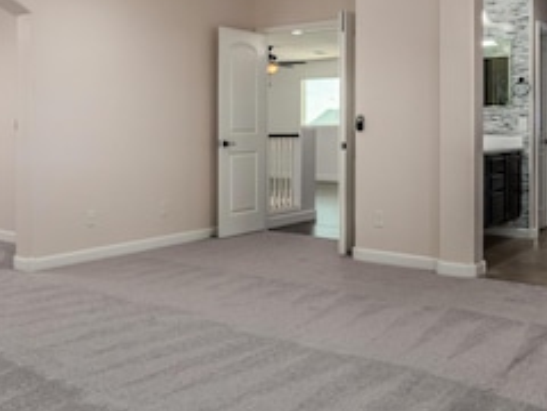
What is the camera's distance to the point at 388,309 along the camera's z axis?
4.42 m

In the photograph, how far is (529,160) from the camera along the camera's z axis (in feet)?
24.1

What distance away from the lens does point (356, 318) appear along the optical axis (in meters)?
4.20

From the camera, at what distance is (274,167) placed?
9.11 metres

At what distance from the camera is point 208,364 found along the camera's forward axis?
3.35m

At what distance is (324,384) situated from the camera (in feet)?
10.2

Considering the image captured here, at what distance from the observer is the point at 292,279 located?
525 centimetres

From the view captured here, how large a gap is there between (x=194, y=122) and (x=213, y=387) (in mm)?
4313

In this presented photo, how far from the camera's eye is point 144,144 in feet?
21.1

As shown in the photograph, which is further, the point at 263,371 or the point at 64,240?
the point at 64,240

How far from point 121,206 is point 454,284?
2.98 metres

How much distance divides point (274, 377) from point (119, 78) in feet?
12.4

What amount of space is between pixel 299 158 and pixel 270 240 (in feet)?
6.63

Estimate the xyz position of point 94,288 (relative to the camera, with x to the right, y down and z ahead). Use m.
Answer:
(-1.30, 0.59, 4.87)

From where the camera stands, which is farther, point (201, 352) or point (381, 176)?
point (381, 176)

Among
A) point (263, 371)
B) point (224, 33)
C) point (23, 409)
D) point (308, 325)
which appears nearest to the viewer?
point (23, 409)

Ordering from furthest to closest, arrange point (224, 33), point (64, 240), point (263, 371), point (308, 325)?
point (224, 33)
point (64, 240)
point (308, 325)
point (263, 371)

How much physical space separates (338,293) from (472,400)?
187cm

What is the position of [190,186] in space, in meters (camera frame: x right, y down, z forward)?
(-0.88, -0.22, 6.99)

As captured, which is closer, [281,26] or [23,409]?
[23,409]

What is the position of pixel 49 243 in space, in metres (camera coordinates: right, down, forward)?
(-1.88, 0.30, 5.56)

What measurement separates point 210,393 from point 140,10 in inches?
170

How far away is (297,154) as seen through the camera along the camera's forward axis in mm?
8822
